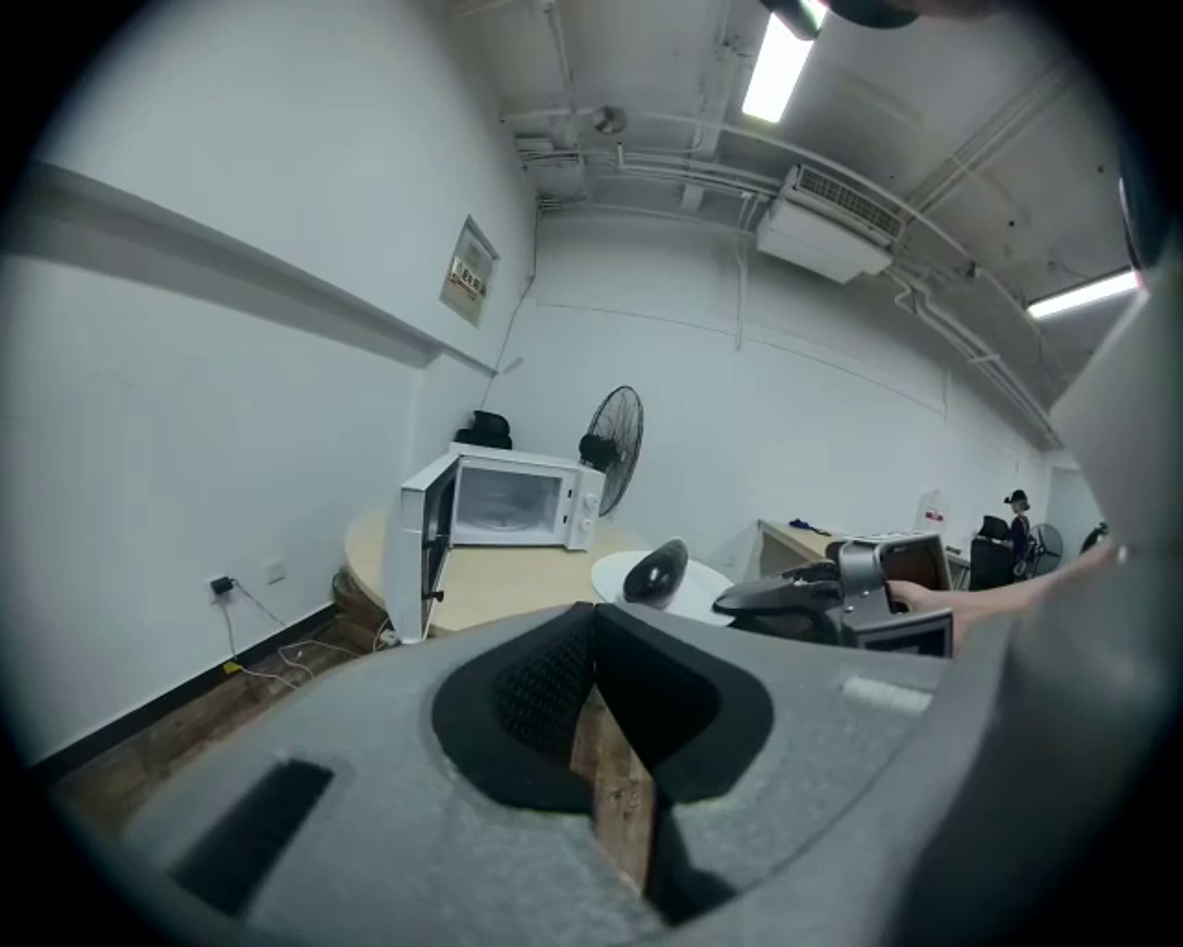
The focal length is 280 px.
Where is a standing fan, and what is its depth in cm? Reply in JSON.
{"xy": [614, 435], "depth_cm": 168.4}
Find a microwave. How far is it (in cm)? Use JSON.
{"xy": [509, 502], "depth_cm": 98.6}
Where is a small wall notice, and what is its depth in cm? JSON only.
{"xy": [472, 272], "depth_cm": 142.8}
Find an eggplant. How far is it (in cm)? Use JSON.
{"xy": [657, 576], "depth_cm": 23.0}
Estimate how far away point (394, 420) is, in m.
1.323
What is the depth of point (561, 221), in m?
1.964
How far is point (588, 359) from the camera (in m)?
2.063
